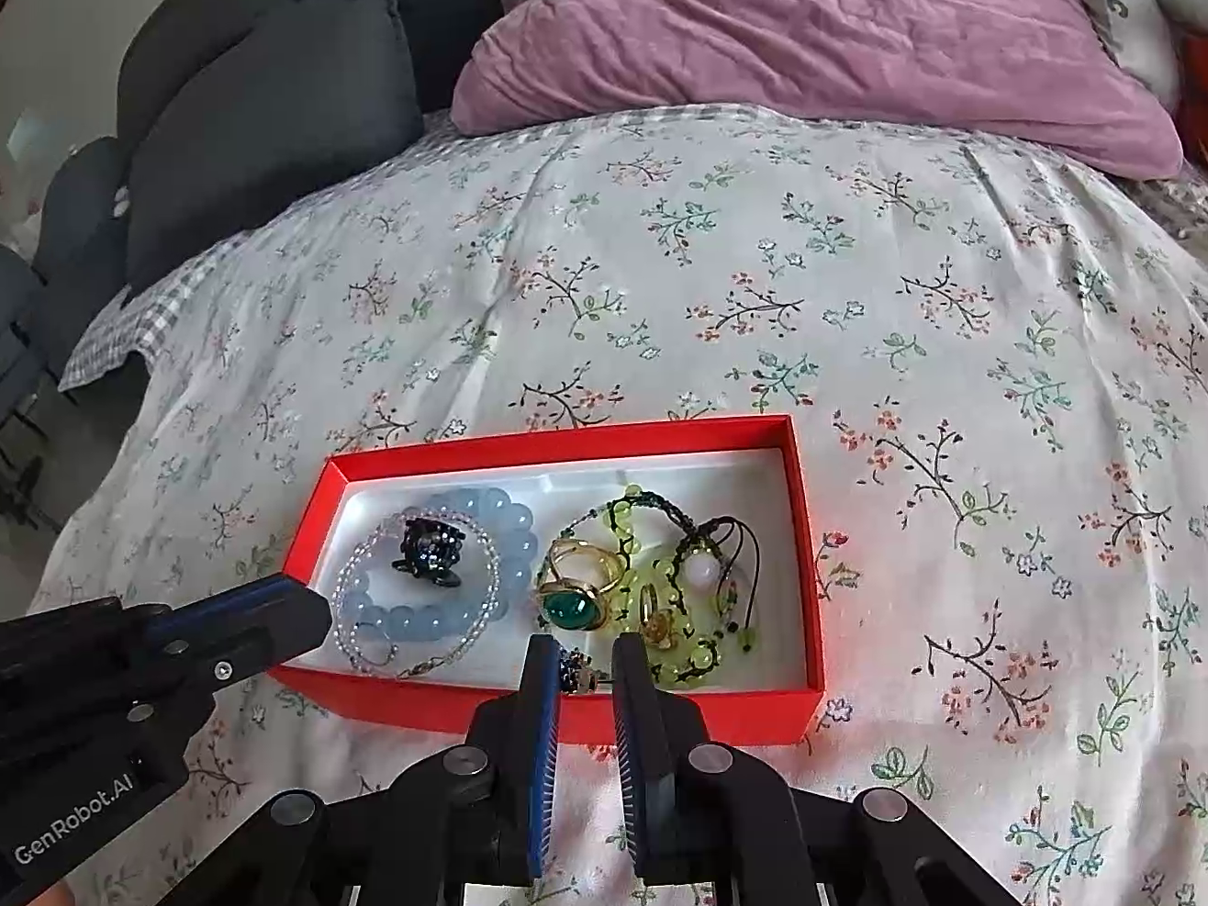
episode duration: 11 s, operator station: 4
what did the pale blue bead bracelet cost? Can't tell the price from a photo.
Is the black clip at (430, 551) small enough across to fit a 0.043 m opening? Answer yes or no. Yes.
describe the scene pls A red box with a white interior holding bracelets, rings and hair clips sits on a floral bedspread, with black gripper jaws in the foreground.
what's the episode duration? The episode duration is 11 s.
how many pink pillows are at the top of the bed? There is one pink pillow.
